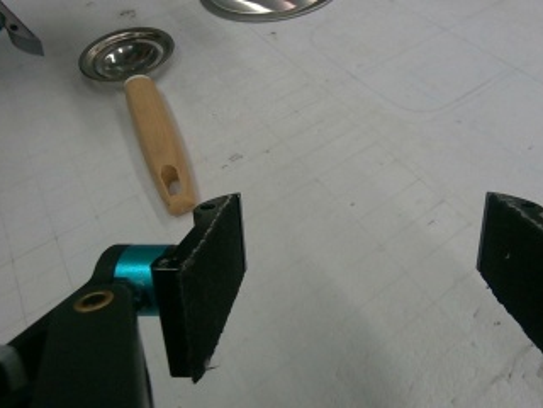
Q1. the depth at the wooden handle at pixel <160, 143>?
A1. 22.6 cm

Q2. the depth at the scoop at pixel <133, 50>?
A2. 30.4 cm

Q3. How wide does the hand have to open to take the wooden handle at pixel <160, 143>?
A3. 2.2 cm

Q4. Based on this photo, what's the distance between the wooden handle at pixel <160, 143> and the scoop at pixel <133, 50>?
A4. 13.3 cm

